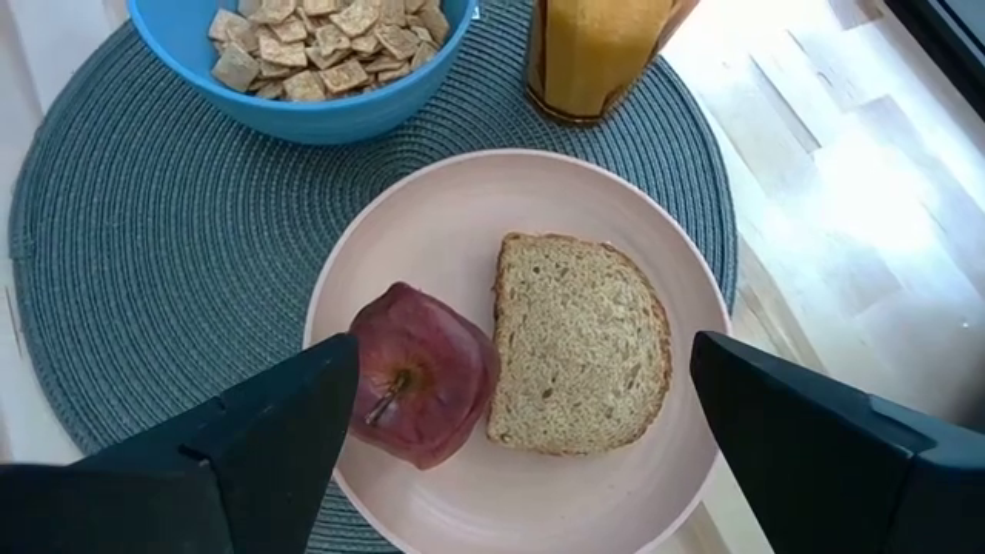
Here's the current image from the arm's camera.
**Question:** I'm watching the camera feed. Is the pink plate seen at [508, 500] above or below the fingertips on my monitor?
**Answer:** below

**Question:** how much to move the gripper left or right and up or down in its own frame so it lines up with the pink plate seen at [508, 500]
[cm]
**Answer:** left: 0.4 centimeters, down: 11.4 centimeters

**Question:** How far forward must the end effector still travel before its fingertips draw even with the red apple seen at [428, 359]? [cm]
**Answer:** 5.1 centimeters

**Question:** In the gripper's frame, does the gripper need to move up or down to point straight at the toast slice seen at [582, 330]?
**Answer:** down

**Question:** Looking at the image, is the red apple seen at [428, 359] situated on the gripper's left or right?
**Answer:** left

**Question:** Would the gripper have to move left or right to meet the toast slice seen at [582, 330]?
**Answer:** right

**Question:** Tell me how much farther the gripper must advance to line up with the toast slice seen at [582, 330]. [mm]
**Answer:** 114 millimeters

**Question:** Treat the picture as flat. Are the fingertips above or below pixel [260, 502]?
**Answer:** above

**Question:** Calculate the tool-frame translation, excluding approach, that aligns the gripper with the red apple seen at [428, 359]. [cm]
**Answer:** left: 3.2 centimeters, down: 2.9 centimeters

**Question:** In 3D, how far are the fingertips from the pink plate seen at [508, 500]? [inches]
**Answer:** 5.4 inches

